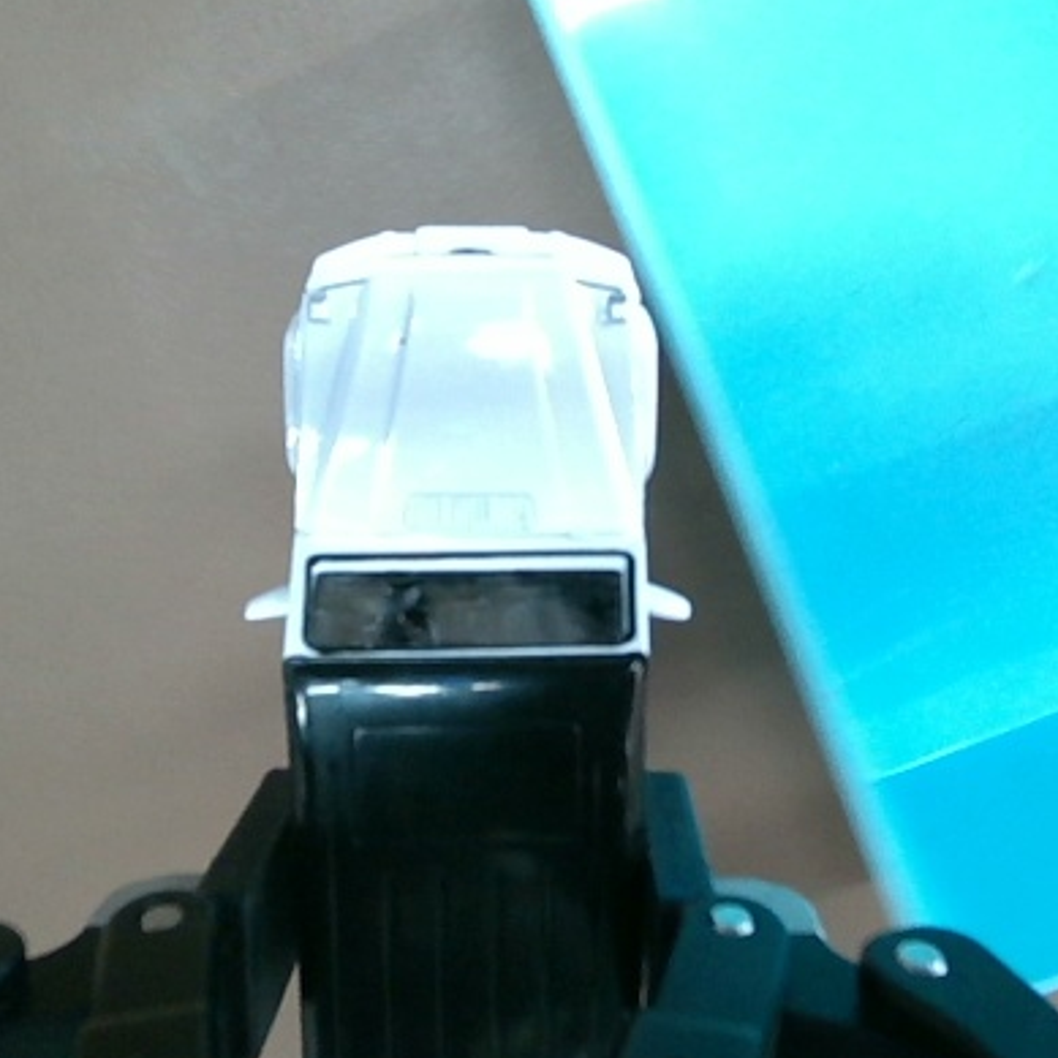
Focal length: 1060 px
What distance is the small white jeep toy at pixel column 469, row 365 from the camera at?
14 cm
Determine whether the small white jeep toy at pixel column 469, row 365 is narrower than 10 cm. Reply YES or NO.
YES
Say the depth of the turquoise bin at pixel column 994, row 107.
32 cm
